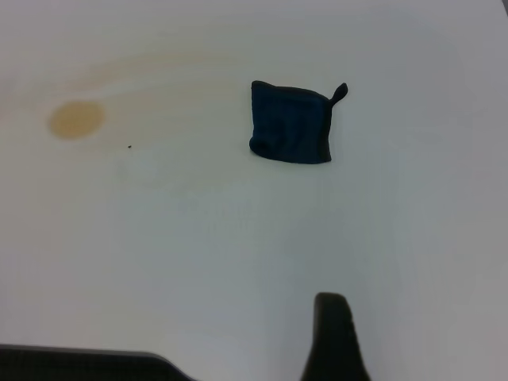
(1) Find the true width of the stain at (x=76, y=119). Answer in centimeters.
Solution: Approx. 6.8 cm
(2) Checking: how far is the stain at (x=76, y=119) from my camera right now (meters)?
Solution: Approx. 0.616 m
